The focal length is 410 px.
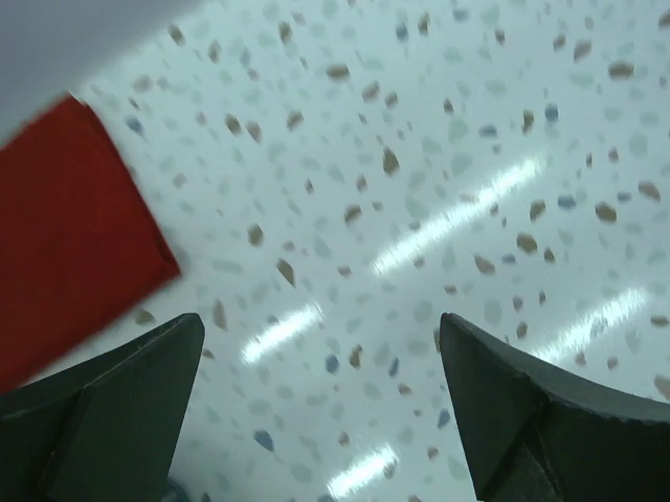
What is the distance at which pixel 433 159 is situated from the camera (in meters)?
0.37

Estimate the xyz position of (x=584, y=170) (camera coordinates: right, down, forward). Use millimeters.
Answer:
(211, -72, 351)

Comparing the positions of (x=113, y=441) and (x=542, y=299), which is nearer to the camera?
(x=113, y=441)

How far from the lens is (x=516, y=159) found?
1.177 feet

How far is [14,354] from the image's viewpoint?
1.254ft

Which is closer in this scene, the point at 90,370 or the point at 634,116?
the point at 90,370

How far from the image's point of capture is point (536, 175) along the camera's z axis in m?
0.35

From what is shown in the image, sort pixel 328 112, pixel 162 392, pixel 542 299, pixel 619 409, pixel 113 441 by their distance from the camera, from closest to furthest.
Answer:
pixel 619 409, pixel 113 441, pixel 162 392, pixel 542 299, pixel 328 112

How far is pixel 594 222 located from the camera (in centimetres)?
34.5

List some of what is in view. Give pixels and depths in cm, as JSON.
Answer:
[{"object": "folded crimson shirt", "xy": [73, 230], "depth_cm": 39.0}]

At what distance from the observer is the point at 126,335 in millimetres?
380

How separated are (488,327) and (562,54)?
25.6cm

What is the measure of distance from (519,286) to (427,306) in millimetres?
80

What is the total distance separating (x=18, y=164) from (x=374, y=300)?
15.01 inches

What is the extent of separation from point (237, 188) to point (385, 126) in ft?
0.49

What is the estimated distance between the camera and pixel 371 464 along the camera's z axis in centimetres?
34.2

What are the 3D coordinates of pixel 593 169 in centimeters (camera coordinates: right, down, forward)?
(21.8, -7.3, 35.0)

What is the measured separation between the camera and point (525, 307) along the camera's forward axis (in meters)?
0.34
